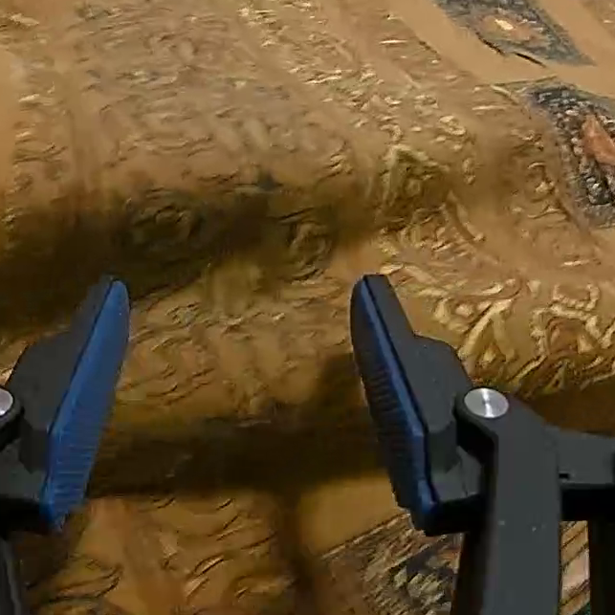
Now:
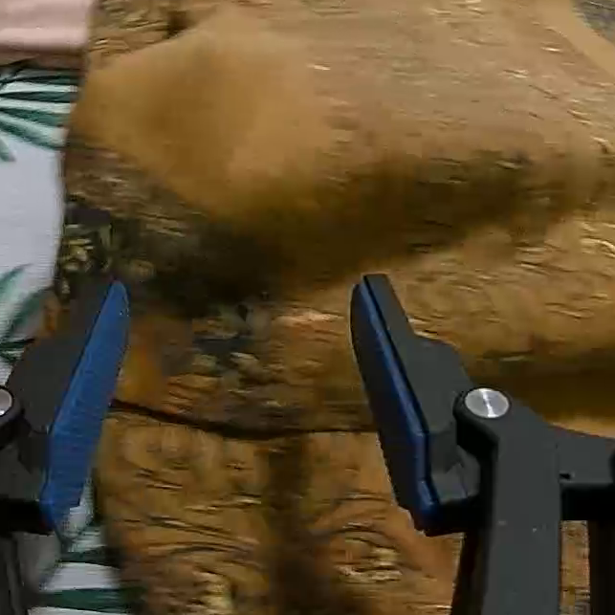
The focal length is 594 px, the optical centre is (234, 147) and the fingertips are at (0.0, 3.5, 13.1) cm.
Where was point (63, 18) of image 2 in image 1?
out of view
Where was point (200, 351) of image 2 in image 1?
out of view
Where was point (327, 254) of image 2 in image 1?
[21, 303]
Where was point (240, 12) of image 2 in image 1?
out of view
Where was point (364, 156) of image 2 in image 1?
[48, 193]
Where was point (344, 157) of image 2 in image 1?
[24, 196]
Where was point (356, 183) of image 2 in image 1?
[39, 223]
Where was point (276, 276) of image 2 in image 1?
out of view
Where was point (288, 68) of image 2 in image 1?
out of view
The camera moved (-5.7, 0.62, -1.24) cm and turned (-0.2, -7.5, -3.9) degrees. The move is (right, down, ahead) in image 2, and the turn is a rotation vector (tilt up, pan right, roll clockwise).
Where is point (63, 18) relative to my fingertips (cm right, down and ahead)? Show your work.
Match in image 1: out of view, so can't triangulate
Depth by eye ≈ 23.3 cm
Right of the camera ≈ -7.0 cm
Down from the camera ≈ -5.3 cm
From the fingertips = (right, down, depth) - fingertips = (-7.0, -5.3, 23.3) - (0.0, 3.5, 13.1) = (-7.0, -8.8, 10.2) cm
Would the fingertips close on that exact spot? no
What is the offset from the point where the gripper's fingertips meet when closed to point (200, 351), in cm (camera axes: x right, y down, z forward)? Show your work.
Match in image 1: out of view, so can't triangulate
Depth by eye ≈ 13.0 cm
Right of the camera ≈ -0.8 cm
Down from the camera ≈ 4.7 cm
From the fingertips = (right, down, depth) - fingertips = (-0.8, 4.7, 13.0) - (0.0, 3.5, 13.1) = (-0.8, 1.2, -0.1) cm
Would the fingertips close on that exact spot? maybe
